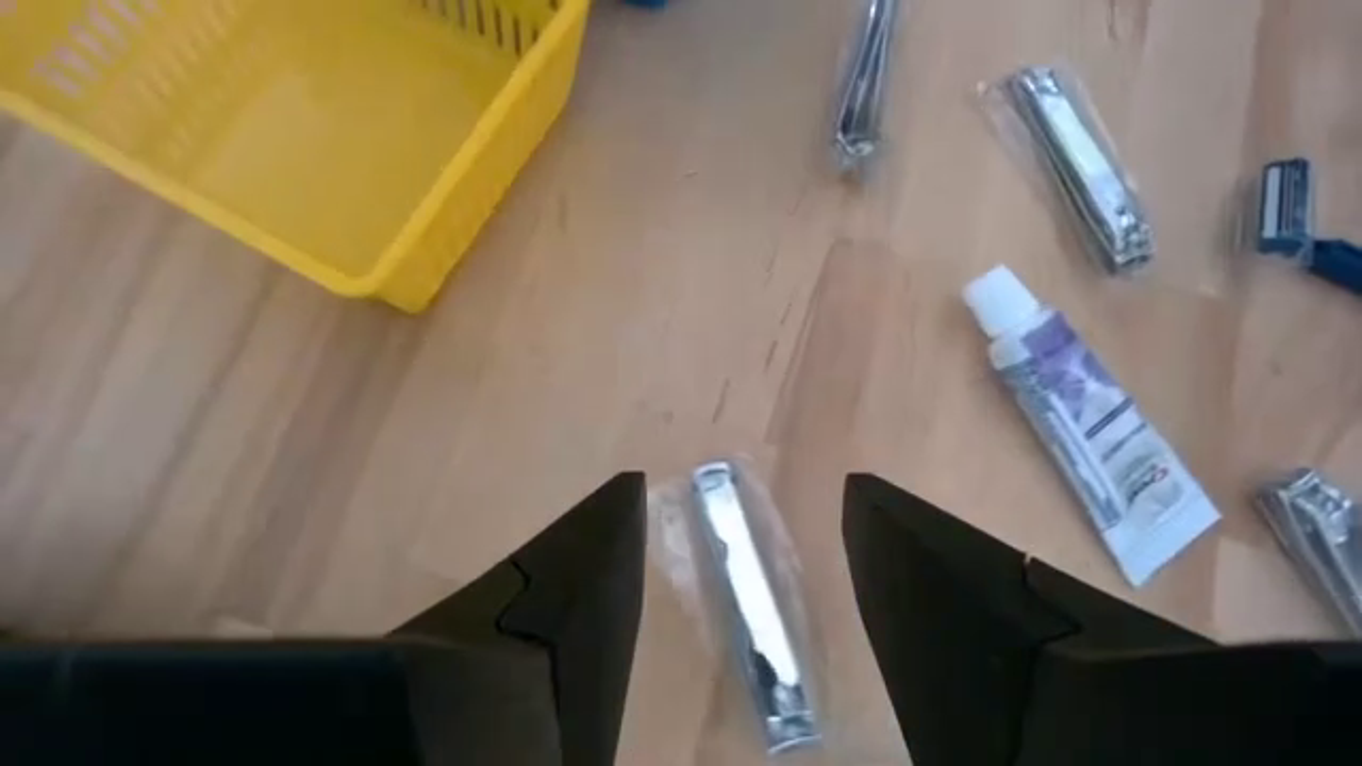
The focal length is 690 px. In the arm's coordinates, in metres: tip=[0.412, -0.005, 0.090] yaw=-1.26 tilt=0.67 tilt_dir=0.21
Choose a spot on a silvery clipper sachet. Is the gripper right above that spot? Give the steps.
Silvery clipper sachet: at (745, 613)
Spot straight below the gripper: (697, 558)
Offset right in the picture ≈ 0.012 m
Offset up in the picture ≈ -0.015 m
Picture right, in the arm's axes = (cos(yaw), sin(yaw)) = (cos(-1.26), sin(-1.26)) = (0.306, -0.952)
Picture up, in the arm's axes = (-sin(yaw), cos(yaw)) = (0.952, 0.306)
Move = offset right × picture right + offset up × picture up = 0.012 × (0.306, -0.952) + (-0.015) × (0.952, 0.306) = (-0.011, -0.016) m
Target = tip + move = (0.412, -0.005) + (-0.011, -0.016) = (0.401, -0.021) m
Distance to move = √((-0.011)² + (-0.016)²) = 0.019 m
Lined up (within 0.02 m)? 0.019 < 0.02, so yes
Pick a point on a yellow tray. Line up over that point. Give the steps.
Yellow tray: at (301, 128)
Spot straight below the gripper: (697, 558)
Offset right in the picture ≈ -0.127 m
Offset up in the picture ≈ 0.130 m
Picture right, in the arm's axes = (cos(yaw), sin(yaw)) = (cos(-1.26), sin(-1.26)) = (0.306, -0.952)
Picture up, in the arm's axes = (-sin(yaw), cos(yaw)) = (0.952, 0.306)
Move = offset right × picture right + offset up × picture up = -0.127 × (0.306, -0.952) + 0.130 × (0.952, 0.306) = (0.085, 0.161) m
Target = tip + move = (0.412, -0.005) + (0.085, 0.161) = (0.497, 0.156) m
Distance to move = √(0.085² + 0.161²) = 0.182 m
Already lined up (within 0.02 m)? 0.182 ≥ 0.02, so no
